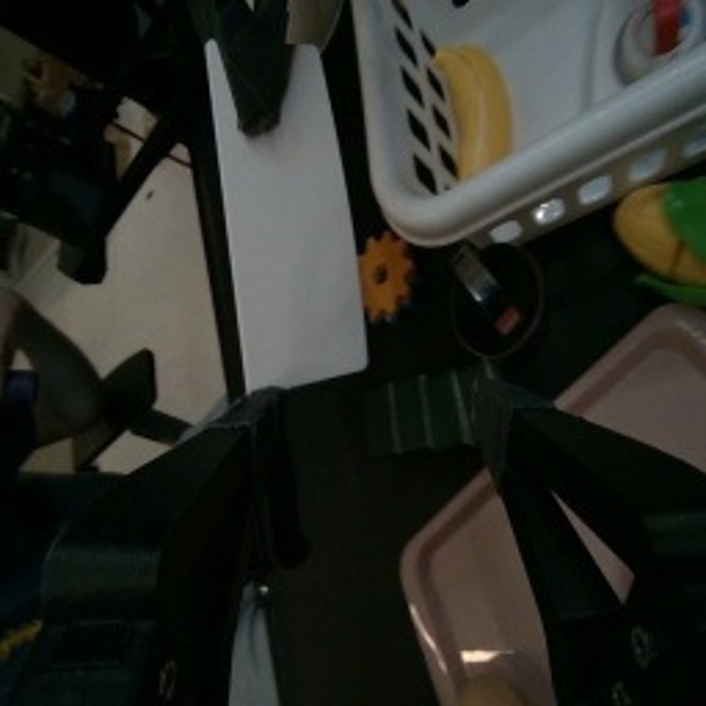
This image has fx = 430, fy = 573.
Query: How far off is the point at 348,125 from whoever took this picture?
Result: Seen from the camera, the point at 348,125 lies at a depth of 43.9 centimeters.
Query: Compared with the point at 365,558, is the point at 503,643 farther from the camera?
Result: nope
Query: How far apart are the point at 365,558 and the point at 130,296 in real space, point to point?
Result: Between the point at 365,558 and the point at 130,296, the distance is 198.2 centimeters.
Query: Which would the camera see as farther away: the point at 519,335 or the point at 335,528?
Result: As for the point at 519,335 and the point at 335,528, the farther away is the point at 335,528.
